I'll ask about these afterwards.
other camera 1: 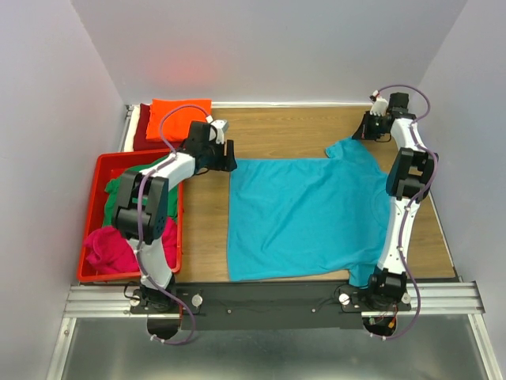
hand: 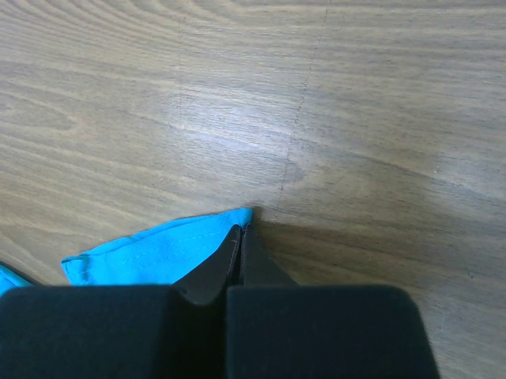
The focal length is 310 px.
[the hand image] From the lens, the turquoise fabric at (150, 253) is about 7.1 inches away.
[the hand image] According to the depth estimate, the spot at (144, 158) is 6.9 inches from the camera.
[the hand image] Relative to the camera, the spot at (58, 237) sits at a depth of 8.6 inches.
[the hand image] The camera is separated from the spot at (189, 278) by 3.4 inches.
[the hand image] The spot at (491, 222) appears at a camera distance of 4.5 inches.
